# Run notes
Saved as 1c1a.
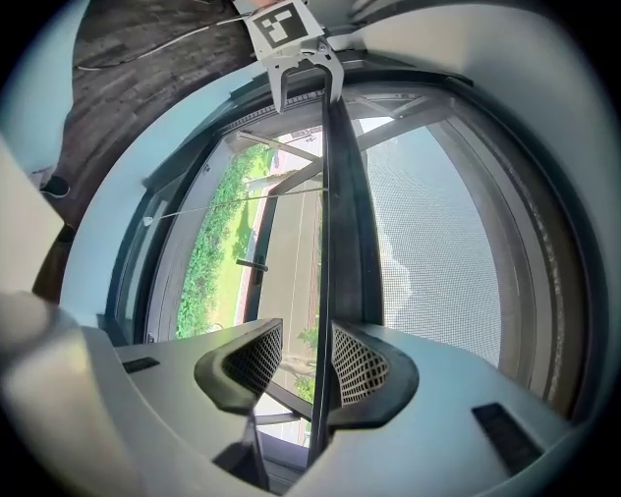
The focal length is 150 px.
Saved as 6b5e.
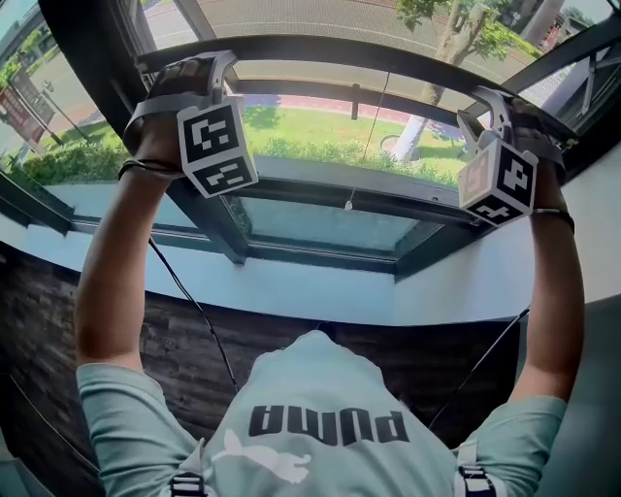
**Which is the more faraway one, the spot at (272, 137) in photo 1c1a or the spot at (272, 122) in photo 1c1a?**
the spot at (272, 137) in photo 1c1a

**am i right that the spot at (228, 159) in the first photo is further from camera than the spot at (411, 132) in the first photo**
yes

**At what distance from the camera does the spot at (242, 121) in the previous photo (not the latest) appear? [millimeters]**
372 mm

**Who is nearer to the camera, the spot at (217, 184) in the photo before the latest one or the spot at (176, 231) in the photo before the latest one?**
the spot at (176, 231) in the photo before the latest one

